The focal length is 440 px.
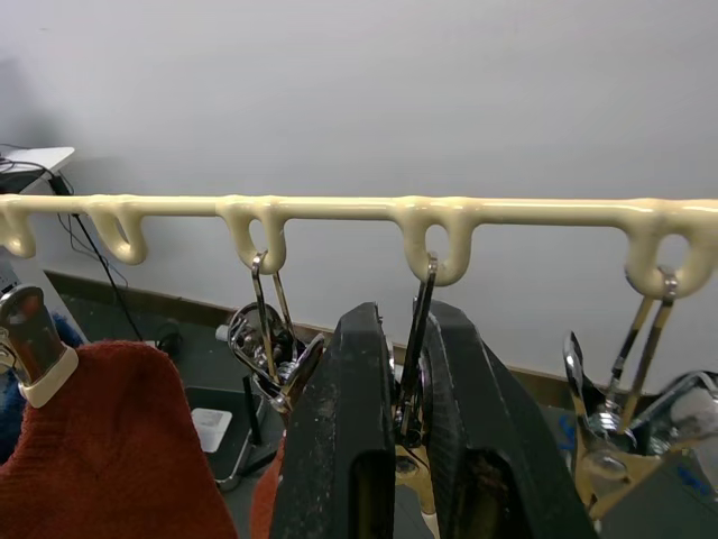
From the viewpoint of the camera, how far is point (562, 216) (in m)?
0.086

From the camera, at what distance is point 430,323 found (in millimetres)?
86

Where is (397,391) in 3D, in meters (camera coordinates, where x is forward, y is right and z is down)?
(0.084, 0.007, 0.024)

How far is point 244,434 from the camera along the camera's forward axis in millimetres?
957

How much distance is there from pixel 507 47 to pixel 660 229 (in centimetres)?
69.3

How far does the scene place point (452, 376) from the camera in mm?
71

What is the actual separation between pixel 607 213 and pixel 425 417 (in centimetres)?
5.3

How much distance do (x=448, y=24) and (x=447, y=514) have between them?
0.749 metres

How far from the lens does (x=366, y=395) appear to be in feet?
0.216

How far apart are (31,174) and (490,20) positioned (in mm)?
906

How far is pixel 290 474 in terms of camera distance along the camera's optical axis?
0.060 m

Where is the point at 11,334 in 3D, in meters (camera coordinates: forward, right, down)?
(0.131, -0.106, 0.020)

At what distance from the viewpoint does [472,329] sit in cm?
8.4

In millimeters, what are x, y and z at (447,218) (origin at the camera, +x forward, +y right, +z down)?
(90, 18, -10)

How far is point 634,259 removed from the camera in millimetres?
90

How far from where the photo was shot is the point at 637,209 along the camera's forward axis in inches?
3.37

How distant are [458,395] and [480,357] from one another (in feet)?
0.037
